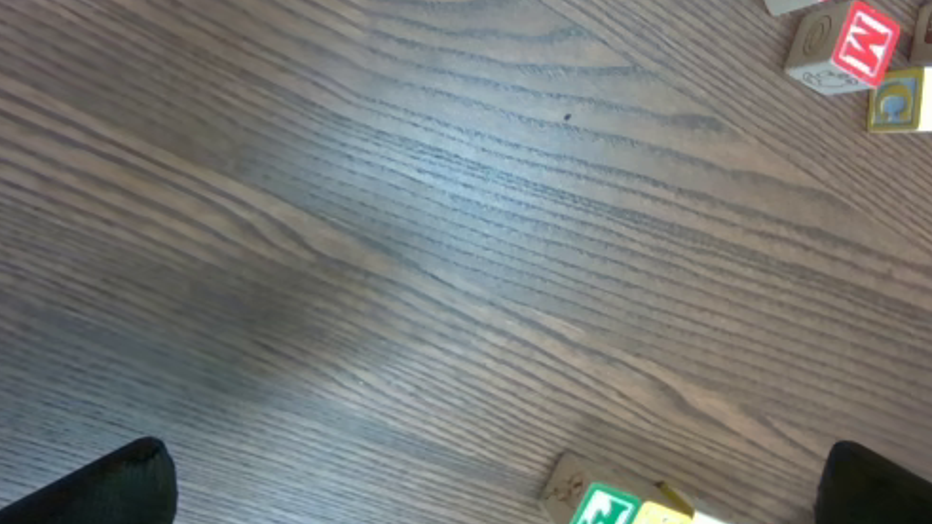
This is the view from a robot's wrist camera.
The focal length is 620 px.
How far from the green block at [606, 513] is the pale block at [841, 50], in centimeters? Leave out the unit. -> 23.1
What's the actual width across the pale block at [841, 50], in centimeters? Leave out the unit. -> 4.3
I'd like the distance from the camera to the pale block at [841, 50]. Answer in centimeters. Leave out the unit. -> 27.3
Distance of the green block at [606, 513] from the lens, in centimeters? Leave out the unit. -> 27.2
